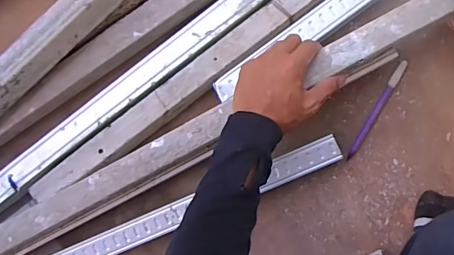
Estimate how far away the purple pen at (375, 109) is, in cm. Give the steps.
Edges: (406, 59), (349, 159)
Physical size across the line of sight ~ 15.4 cm
Apparent size = sqrt((406 - 349)**2 + (159 - 59)**2) = 115 px
Focal length ~ 420 px
Depth = focal length * physical size / apparent size = 420 * 15.4 / 115 = 56.2 cm
